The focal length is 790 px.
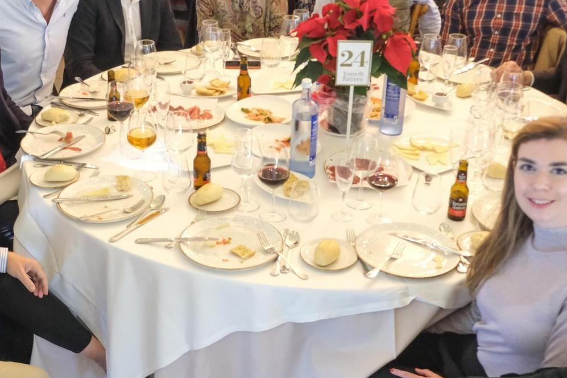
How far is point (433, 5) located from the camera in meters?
3.76

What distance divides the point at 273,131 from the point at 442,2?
297 centimetres

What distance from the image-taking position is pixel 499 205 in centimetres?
209

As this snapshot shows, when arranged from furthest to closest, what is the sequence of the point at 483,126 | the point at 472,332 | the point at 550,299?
the point at 483,126 → the point at 472,332 → the point at 550,299

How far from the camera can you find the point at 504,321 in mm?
1781

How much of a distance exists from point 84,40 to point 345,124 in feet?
4.84

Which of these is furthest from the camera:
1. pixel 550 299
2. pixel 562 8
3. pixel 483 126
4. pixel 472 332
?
pixel 562 8

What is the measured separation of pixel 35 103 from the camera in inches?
130

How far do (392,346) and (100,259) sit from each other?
2.49 ft

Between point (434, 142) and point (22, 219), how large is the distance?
1.24 meters

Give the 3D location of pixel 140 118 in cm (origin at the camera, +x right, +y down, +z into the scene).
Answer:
(-46, -22, 249)

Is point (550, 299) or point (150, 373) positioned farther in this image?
point (150, 373)

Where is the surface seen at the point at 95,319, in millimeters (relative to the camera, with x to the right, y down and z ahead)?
(-517, 358, 2172)

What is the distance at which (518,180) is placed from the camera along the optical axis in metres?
1.73

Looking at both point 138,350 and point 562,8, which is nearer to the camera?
point 138,350

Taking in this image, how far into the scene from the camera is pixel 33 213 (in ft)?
7.16

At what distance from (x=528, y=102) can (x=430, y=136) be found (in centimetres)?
53

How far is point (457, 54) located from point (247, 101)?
798 mm

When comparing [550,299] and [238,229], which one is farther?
[238,229]

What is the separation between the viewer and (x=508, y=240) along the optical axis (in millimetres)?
1790

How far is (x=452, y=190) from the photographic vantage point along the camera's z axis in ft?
6.89

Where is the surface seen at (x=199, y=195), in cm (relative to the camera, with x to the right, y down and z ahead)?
(-22, 2, 211)

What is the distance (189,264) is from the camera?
1899 millimetres
